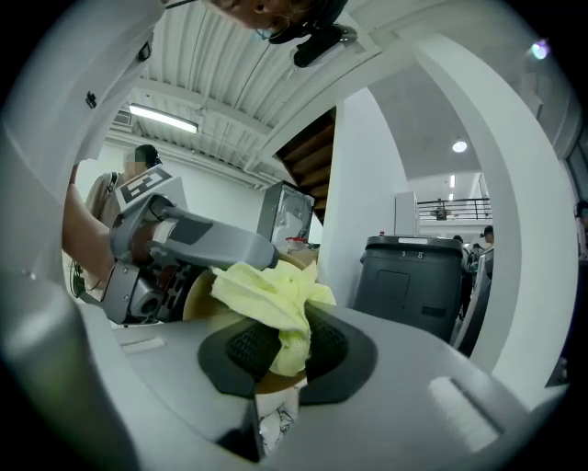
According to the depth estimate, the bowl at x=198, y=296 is 0.1 m from the camera.
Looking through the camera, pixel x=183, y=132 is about 1.9 m away.
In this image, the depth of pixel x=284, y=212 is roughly 1.6 m.
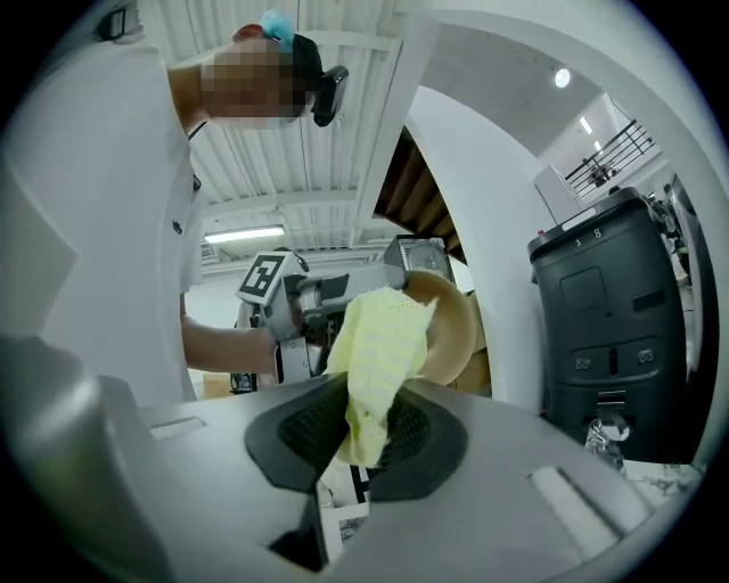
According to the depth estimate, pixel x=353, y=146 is 1.5 m from the camera.
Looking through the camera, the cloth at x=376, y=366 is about 0.1 m away.
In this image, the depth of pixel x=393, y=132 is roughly 1.2 m.
